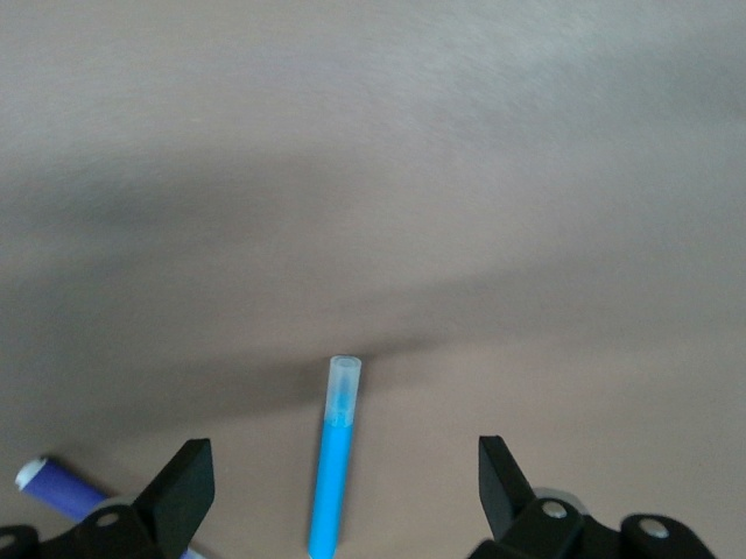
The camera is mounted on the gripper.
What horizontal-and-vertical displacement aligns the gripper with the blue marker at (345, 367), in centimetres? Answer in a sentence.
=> Getting the TCP in line with the blue marker at (345, 367) takes 0.4 centimetres to the left and 1.0 centimetres up.
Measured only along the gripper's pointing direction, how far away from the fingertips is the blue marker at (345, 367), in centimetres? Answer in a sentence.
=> Projected onto the approach axis, the distance from the fingertips to the blue marker at (345, 367) comes to 6.2 centimetres.
